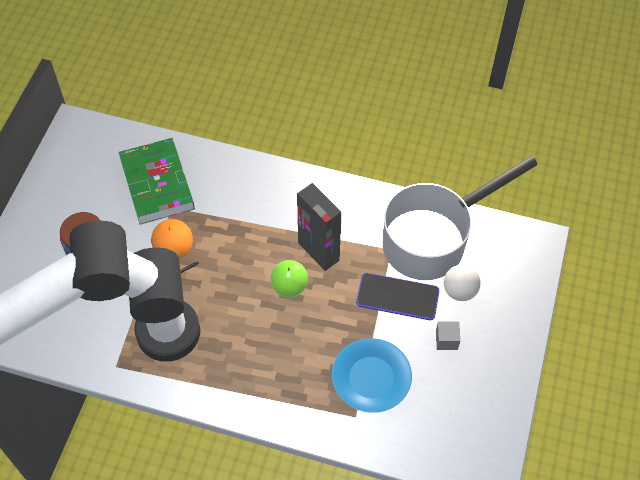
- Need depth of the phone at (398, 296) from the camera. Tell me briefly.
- Close to 6.4 ft.
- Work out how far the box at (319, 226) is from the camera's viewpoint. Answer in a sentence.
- That's 6.1 ft.
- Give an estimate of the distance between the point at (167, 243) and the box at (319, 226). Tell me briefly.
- roughly 1.0 ft
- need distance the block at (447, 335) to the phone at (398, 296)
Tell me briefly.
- Around 0.4 ft, point to point.
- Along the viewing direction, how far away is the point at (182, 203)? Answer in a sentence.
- It's roughly 6.7 ft from the lens.
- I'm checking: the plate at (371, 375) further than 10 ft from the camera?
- No.
